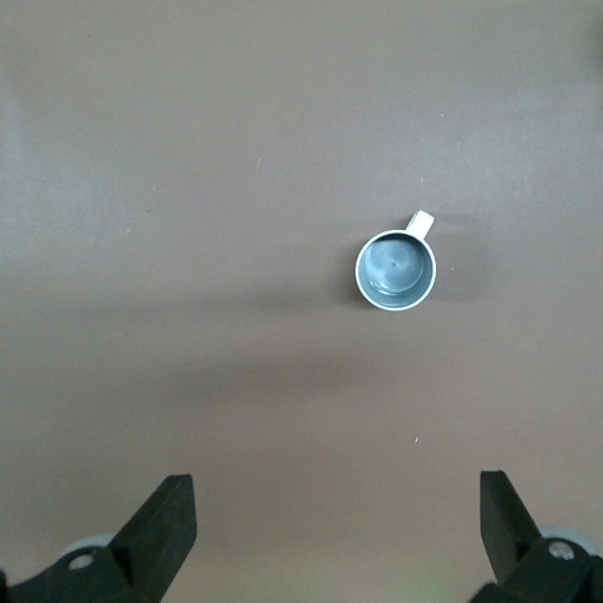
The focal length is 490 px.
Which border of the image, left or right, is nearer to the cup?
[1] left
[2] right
2

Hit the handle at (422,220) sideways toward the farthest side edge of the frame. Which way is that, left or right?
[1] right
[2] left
2

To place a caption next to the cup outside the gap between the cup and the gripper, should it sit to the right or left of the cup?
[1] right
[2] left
1

